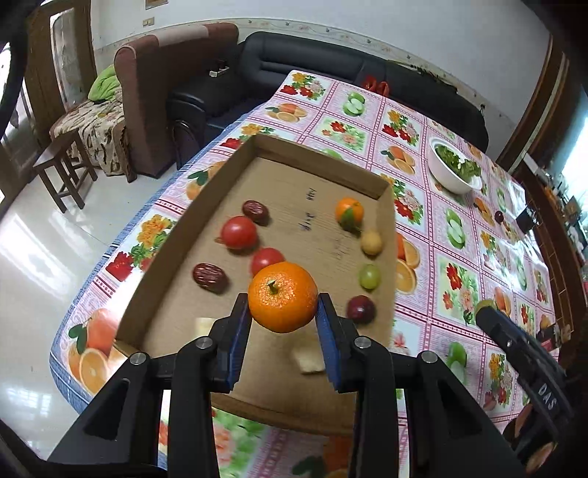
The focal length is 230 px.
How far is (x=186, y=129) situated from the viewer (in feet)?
3.67

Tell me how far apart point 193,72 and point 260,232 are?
1.41 meters

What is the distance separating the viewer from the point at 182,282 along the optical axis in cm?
19.8

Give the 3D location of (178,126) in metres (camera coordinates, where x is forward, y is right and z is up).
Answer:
(1.113, -0.616, 0.678)

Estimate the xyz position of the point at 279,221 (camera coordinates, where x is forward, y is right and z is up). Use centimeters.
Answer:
(25.3, -0.4, 2.3)

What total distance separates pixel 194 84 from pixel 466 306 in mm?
1520

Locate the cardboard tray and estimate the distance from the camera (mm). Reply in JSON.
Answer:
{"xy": [294, 154], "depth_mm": 298}

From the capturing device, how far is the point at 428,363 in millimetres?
60

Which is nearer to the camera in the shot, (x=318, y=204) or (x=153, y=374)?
(x=153, y=374)

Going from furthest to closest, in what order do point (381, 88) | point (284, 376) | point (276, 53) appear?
point (276, 53) > point (381, 88) > point (284, 376)

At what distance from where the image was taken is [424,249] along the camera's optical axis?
0.27 metres

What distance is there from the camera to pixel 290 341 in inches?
7.18

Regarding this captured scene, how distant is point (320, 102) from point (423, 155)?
0.859ft

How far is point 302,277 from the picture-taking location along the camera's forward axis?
111 millimetres

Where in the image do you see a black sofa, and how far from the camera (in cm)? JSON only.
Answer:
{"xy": [366, 71], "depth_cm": 102.7}

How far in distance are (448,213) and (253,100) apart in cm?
137.1

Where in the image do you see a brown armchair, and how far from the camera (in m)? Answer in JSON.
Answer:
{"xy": [165, 92], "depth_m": 0.949}

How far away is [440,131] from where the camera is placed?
43.1 centimetres

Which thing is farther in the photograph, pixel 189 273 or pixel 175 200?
pixel 175 200

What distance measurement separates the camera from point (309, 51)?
1.05m
